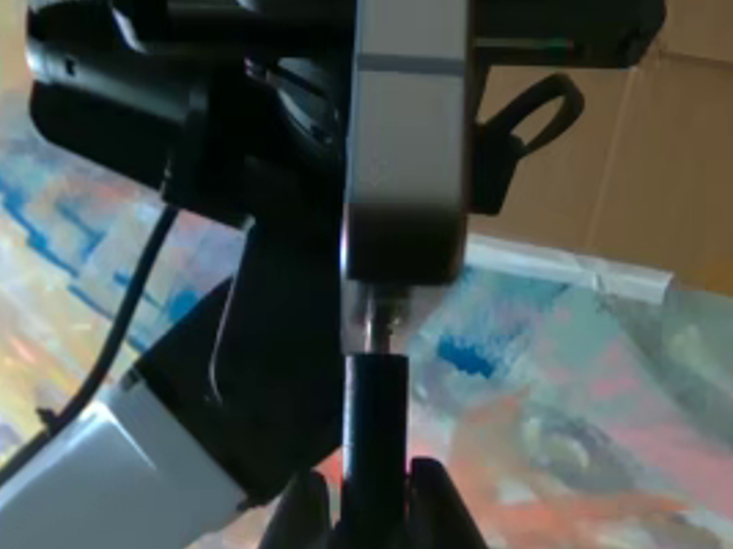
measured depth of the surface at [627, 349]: 872 millimeters.
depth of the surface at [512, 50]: 154 millimeters.
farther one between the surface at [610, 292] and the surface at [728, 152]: The surface at [610, 292].
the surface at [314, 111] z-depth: 190 millimeters.
